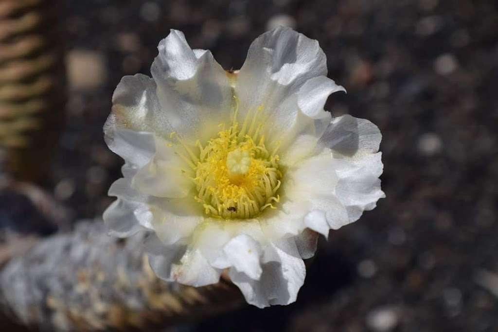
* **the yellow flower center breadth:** 0.8 in
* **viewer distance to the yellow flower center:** 8.4 in
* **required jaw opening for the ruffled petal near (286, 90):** 0.8 in
